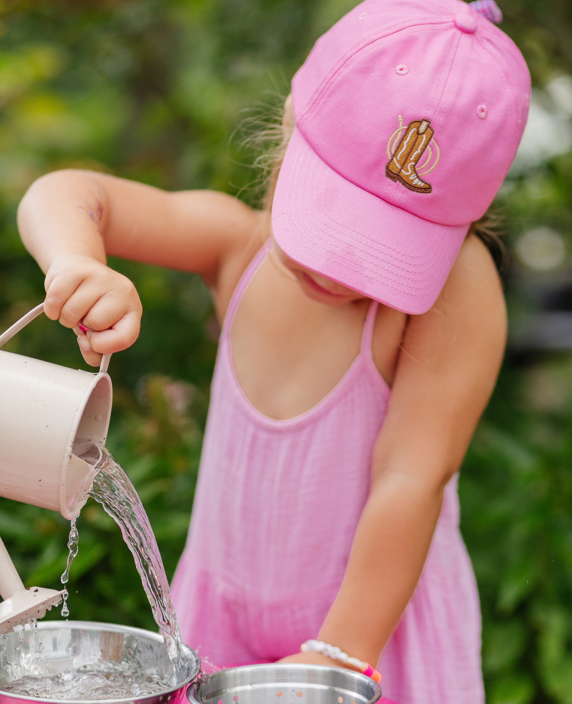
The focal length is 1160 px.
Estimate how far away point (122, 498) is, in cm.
66.2
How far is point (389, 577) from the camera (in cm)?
75.5
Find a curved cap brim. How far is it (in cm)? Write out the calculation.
Location: (360, 234)
Opposite edges: (276, 184), (442, 286)
Size in pixels = sqrt((442 - 276)**2 + (286 - 184)**2) = 195 px
Actual size ~ 12.3 cm
Depth = focal length * actual size / size in pixels = 1160 * 12.3 / 195 = 73.2 cm
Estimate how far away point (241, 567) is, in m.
0.86
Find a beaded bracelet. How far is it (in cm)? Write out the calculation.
Location: (340, 657)
Opposite edges: (303, 643), (381, 675)
Size in pixels = sqrt((381 - 303)**2 + (675 - 643)**2) = 84 px
Actual size ~ 5.3 cm
Depth = focal length * actual size / size in pixels = 1160 * 5.3 / 84 = 73.2 cm
